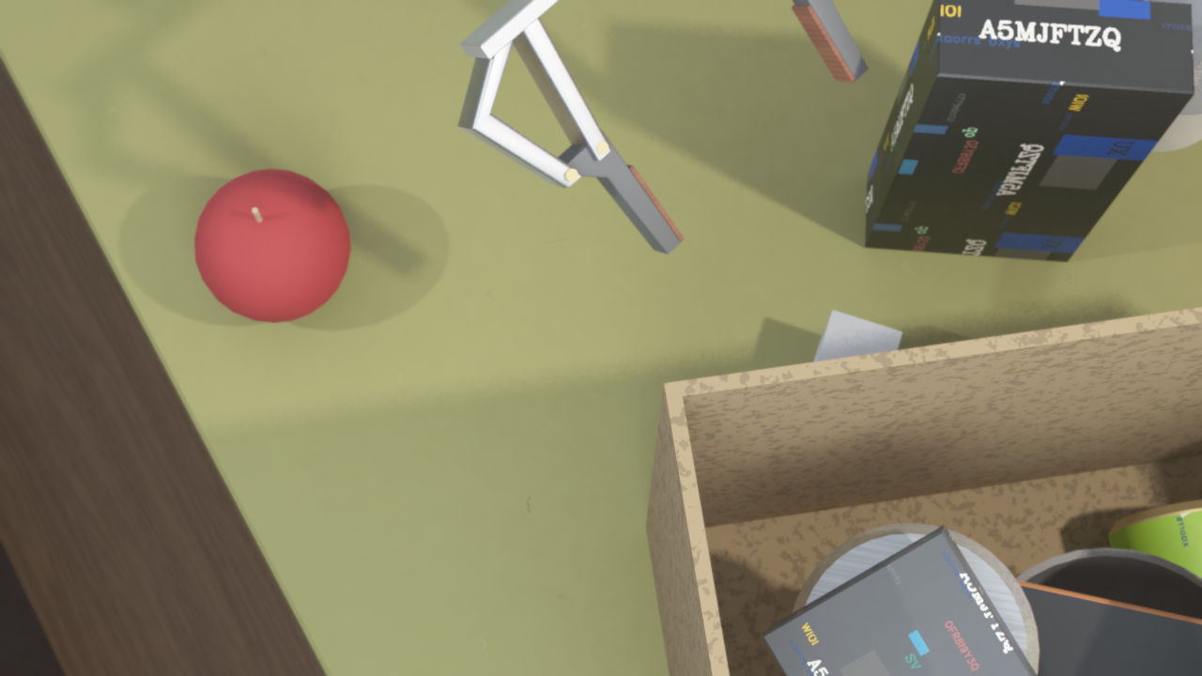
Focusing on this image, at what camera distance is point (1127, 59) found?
1.982 feet

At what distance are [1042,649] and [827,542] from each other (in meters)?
0.134

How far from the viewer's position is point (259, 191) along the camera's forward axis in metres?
0.711

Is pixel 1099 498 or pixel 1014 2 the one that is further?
pixel 1099 498

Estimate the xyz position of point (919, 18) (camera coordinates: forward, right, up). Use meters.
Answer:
(0.803, 0.152, 0.152)

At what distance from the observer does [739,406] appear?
53.8 centimetres

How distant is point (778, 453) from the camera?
61.1 cm

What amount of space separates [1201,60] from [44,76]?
1.701 ft

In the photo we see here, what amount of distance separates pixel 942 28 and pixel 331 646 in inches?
13.92

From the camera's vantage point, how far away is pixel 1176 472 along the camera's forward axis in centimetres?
73.2

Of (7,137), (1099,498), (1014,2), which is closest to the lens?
(1014,2)

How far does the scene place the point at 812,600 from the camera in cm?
58.6

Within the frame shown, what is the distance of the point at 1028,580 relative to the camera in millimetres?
636

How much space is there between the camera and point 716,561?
0.720 m

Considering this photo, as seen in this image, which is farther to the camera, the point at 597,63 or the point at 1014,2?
the point at 597,63

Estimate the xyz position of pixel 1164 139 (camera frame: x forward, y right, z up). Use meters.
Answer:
(0.769, 0.257, 0.090)

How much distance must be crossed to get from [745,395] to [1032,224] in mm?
252
